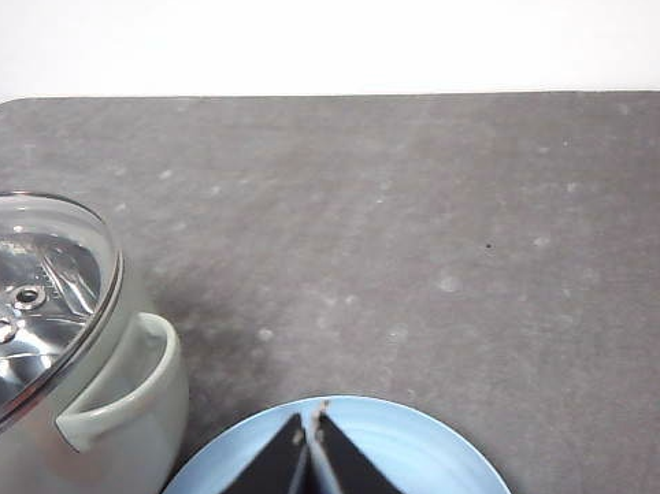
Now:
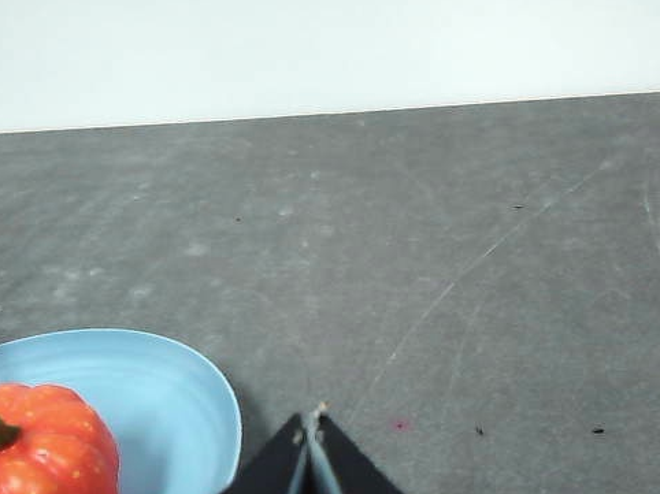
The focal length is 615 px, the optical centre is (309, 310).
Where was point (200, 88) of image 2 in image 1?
[440, 57]
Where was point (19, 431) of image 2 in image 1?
out of view
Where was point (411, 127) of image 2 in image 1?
out of view
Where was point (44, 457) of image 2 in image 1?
out of view
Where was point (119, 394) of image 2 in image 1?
[395, 466]
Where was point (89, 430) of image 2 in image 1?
out of view
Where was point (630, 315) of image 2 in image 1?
out of view
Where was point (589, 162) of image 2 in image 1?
out of view
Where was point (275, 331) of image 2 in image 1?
[542, 412]
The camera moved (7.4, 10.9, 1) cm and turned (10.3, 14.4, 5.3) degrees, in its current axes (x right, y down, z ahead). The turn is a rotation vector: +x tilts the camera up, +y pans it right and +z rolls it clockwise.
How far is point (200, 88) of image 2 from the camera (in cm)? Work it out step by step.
Same point in image 1: (440, 57)
Lens distortion: small
Corrected for the turn = (440, 57) rotated by (-10.3, -14.4, -5.3) degrees = (263, 179)
Shift in y = 179 - 88 = 91 px
Pixels from centre = 179 - 310 = -131 px
Depth = (focal length × move down - pixels from centre × move ahead) / shift = (615 × 10.9 - (-131) × 1) / 91 = (6703.5 - (-131)) / 91 = 6834.5 / 91 = 75.1 cm
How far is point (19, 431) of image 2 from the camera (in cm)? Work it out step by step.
Same point in image 1: out of view, so can't triangulate
Estimated depth ≈ 23.4 cm
